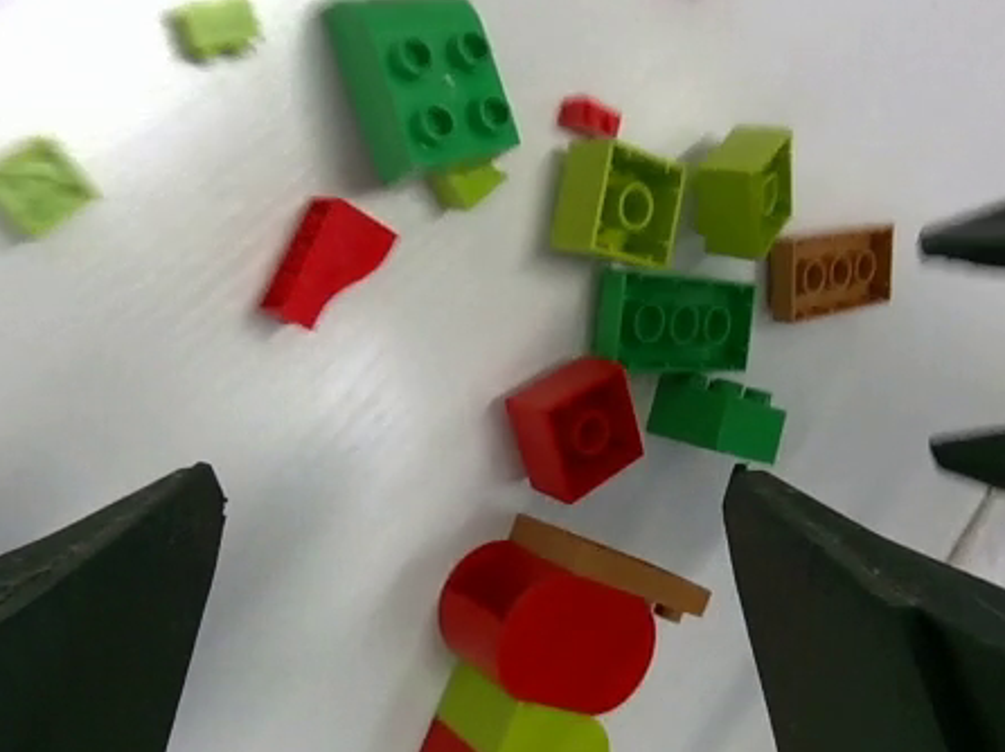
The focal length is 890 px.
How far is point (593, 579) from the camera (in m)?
0.257
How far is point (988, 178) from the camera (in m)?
0.408
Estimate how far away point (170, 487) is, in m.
0.134
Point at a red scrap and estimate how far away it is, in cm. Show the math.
Pixel: (343, 244)
Endpoints: (294, 324), (359, 210)
Size in pixels = √((359 − 294)² + (324 − 210)²) = 131 px
Real size ≈ 3.2 cm
Depth = focal length × real size ÷ size in pixels = 890 × 3.2 ÷ 131 = 21.7 cm
